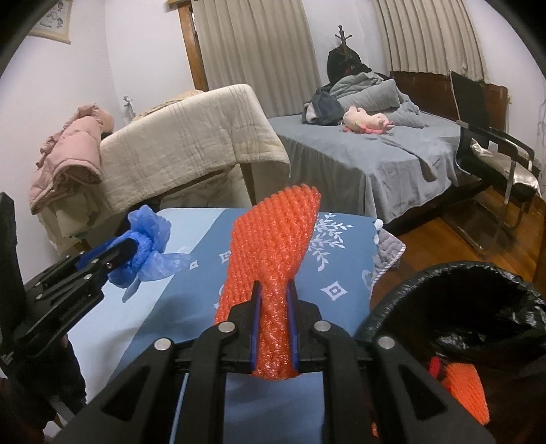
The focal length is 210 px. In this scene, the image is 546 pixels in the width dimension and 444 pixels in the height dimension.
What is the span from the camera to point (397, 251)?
0.380 m

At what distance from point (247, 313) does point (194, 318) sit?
217mm

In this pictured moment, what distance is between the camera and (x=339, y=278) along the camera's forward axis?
0.272 metres

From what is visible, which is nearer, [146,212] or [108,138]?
[146,212]

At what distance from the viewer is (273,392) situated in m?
0.169

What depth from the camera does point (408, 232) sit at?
0.987 meters

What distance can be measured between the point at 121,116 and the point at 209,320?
2694 mm

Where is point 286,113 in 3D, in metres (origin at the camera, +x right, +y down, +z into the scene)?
(0.180, -1.566, 2.449)

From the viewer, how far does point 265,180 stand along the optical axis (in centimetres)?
71.6

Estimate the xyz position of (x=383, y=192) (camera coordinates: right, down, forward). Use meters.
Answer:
(0.430, -0.156, 0.729)

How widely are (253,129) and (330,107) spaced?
1.140 m

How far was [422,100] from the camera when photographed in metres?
1.735

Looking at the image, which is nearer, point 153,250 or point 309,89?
point 153,250

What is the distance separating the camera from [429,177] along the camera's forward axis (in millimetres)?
802

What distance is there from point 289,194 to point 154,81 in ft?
8.965

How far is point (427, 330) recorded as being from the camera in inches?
9.58
